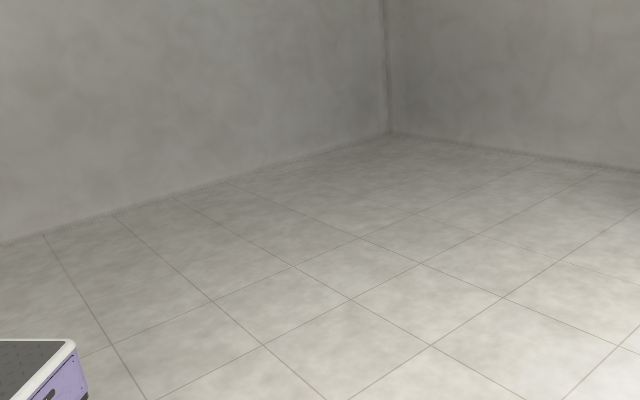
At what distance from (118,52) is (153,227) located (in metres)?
1.612

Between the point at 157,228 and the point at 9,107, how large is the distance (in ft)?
5.008

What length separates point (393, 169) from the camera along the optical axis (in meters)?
5.150

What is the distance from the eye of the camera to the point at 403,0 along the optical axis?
19.204 feet

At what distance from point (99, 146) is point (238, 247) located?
5.959 ft

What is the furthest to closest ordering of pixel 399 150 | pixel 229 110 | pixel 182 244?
pixel 399 150
pixel 229 110
pixel 182 244

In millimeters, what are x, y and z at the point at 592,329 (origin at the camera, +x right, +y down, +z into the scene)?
(1329, 631, 2395)

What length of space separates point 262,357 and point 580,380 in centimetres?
143.7

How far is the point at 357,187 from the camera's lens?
472.2 centimetres

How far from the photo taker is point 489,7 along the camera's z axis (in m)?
5.003

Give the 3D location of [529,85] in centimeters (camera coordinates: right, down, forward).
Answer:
(208.9, -114.2, 489.8)

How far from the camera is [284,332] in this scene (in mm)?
2621

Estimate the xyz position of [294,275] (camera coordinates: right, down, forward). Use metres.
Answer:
(-0.166, 0.492, 3.201)

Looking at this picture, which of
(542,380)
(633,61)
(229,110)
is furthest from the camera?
(229,110)

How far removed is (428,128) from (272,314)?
157.36 inches

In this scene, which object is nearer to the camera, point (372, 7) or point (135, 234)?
point (135, 234)

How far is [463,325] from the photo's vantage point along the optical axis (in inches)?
99.42

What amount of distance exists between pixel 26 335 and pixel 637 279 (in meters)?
3.503

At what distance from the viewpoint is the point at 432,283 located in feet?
9.647

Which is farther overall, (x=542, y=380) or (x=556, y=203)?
(x=556, y=203)

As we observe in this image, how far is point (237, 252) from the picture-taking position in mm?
3615

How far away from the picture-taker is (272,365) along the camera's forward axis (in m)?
2.376

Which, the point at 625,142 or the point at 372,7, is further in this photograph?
the point at 372,7
